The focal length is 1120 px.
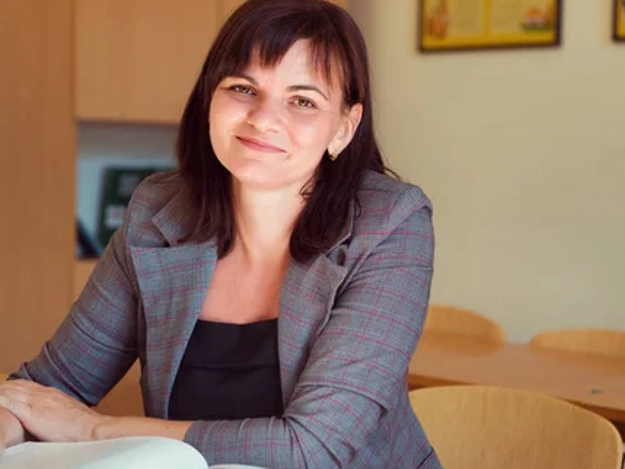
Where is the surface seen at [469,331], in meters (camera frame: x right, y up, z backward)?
(0.51, -0.32, -3.68)

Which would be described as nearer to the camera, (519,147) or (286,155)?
(286,155)

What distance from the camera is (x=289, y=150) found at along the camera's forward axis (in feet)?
5.66

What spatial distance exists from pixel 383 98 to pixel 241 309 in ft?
9.55

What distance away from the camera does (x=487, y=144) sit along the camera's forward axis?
4.25m

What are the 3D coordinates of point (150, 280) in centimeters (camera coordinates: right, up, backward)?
(-26, -7, -182)

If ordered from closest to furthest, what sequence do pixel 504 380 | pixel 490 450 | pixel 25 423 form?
pixel 25 423 < pixel 490 450 < pixel 504 380

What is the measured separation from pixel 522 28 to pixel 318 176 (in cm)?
249

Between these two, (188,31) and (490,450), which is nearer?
(490,450)

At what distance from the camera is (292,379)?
169 centimetres

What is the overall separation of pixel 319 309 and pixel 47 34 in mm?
2456

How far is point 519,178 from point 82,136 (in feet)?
5.55

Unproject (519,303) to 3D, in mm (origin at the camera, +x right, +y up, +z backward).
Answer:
(767, -256, -4175)

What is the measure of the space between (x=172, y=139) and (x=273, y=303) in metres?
2.85

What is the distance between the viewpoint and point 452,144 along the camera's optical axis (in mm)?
4366

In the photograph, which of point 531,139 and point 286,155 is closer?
point 286,155

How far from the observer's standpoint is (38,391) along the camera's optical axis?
167cm

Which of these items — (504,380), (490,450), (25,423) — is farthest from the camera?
(504,380)

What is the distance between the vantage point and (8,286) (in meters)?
3.87

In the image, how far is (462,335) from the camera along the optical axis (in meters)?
3.65

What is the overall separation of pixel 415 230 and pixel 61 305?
243 centimetres

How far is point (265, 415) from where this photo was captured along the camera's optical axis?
172 centimetres

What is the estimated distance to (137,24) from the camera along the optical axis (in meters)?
3.99
